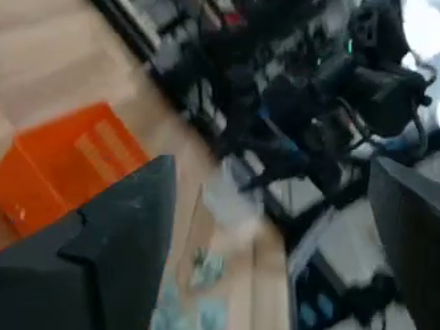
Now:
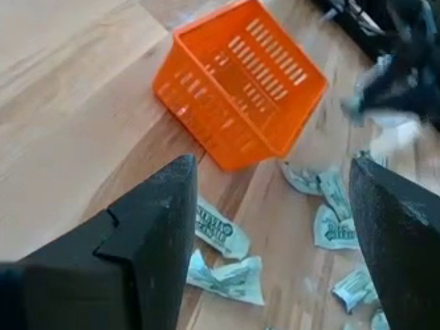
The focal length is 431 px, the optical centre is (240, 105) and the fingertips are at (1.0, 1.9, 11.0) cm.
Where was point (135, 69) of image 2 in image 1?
out of view
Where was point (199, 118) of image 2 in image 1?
[30, 218]
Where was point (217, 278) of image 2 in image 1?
out of view
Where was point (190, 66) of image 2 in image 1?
[25, 167]
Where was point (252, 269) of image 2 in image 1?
out of view
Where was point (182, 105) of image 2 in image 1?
[14, 204]
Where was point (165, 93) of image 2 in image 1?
out of view
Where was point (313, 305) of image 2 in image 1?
out of view
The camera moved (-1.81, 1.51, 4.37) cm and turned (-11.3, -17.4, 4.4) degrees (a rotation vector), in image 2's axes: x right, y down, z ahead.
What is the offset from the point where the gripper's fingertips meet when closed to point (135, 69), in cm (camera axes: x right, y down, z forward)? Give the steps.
Same point in image 1: out of view, so can't triangulate
Depth by eye ~ 33.1 cm
Right of the camera = (x - centre x) * depth / focal length = (135 - 240) * 33.1 / 431 = -8.1 cm
Down from the camera = (y - centre y) * depth / focal length = (69 - 105) * 33.1 / 431 = -2.8 cm
From the fingertips = (right, down, depth) - fingertips = (-8.1, -2.8, 33.1) - (1.0, 1.9, 11.0) = (-9.1, -4.7, 22.1) cm
Would closing now pinch that exact spot? no
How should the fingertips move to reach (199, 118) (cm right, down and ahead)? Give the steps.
Same point in image 1: (30, 218)
Lens distortion: small, but the shift is too small to rely on once the turn is undone
Depth by eye ~ 31.7 cm
Right of the camera = (x - centre x) * depth / focal length = (199 - 240) * 31.7 / 431 = -3.0 cm
Down from the camera = (y - centre y) * depth / focal length = (118 - 105) * 31.7 / 431 = 1.0 cm
From the fingertips = (right, down, depth) - fingertips = (-3.0, 1.0, 31.7) - (1.0, 1.9, 11.0) = (-4.0, -0.9, 20.7) cm
Would closing now pinch that exact spot? no
